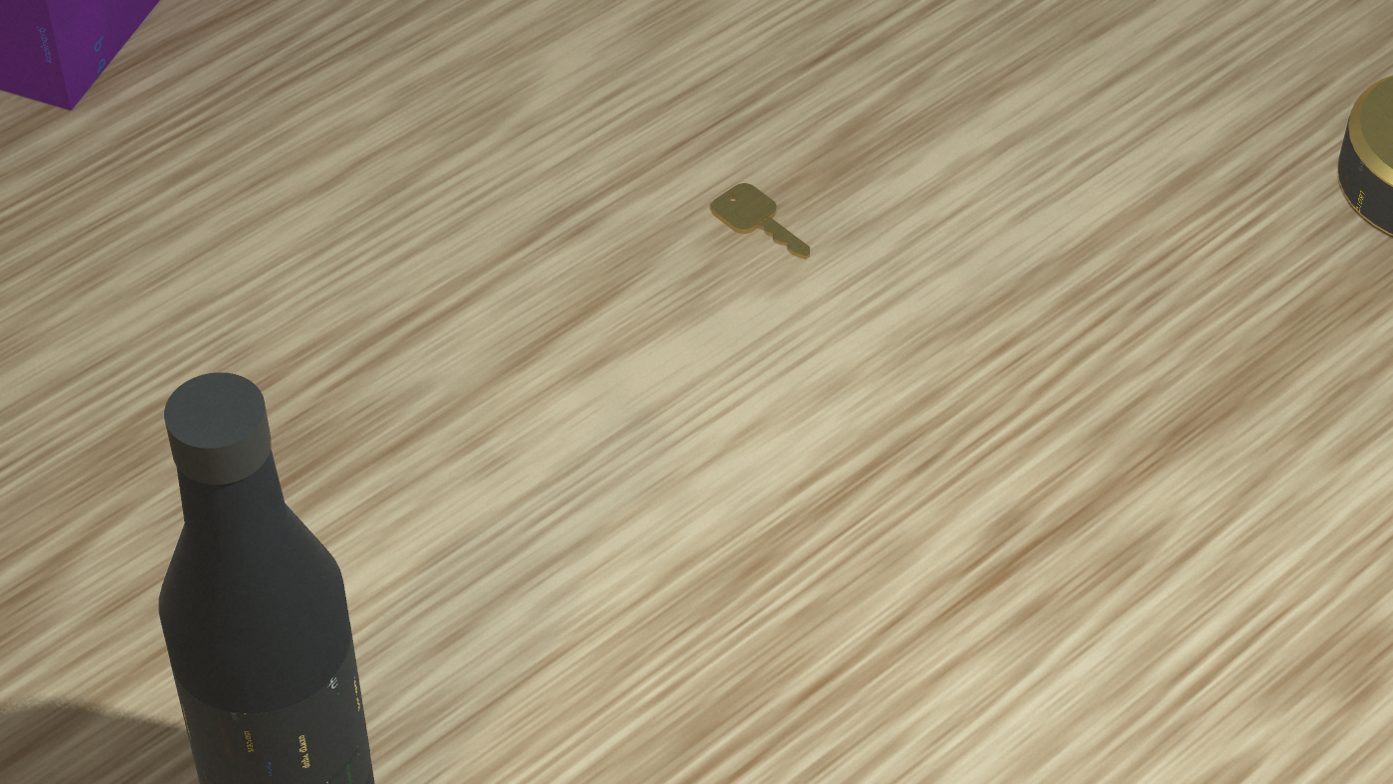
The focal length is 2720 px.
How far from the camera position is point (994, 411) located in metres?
1.120

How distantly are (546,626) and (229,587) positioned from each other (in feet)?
0.718

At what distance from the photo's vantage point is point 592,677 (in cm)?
103.1

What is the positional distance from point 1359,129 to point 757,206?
26.3 cm

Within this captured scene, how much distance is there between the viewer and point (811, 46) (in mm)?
1266

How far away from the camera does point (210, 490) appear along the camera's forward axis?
2.690ft

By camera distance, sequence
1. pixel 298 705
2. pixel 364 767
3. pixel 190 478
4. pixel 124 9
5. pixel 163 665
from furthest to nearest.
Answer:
pixel 124 9 > pixel 163 665 > pixel 364 767 > pixel 298 705 > pixel 190 478

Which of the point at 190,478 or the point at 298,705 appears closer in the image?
the point at 190,478

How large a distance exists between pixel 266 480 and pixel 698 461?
30.3cm

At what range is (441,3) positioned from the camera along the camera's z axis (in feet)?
4.216

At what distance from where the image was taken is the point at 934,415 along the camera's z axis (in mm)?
1118

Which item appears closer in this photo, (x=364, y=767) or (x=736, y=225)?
(x=364, y=767)

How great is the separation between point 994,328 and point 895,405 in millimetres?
61

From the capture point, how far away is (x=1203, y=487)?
109.4 cm

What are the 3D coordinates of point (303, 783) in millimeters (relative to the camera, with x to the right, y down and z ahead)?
(-132, 132, 917)

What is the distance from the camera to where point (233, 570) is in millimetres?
845

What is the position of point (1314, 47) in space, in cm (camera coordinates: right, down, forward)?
(28.8, -16.1, 126.7)
